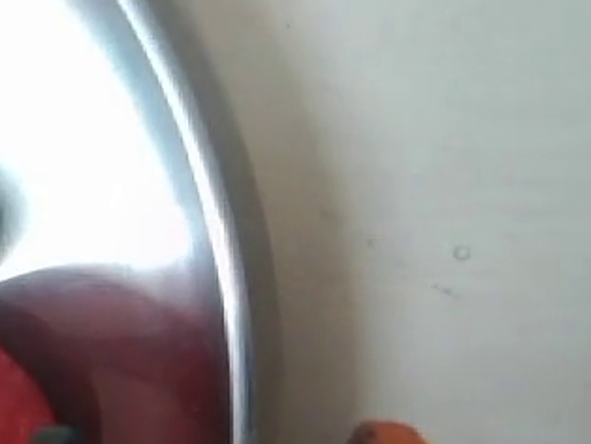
The point at (484, 268) and the point at (475, 6): distance? (Unit: centimetres) A rough figure will do. 4 centimetres.
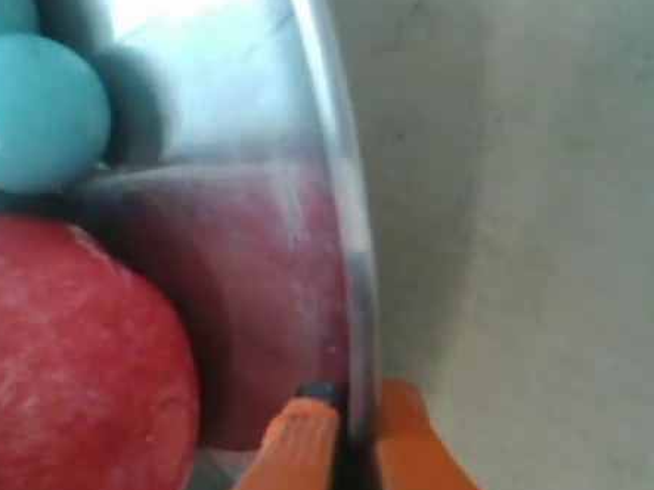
The point at (591, 149) and the point at (433, 489): distance? (Unit: centimetres) A rough figure will do. 9 centimetres.
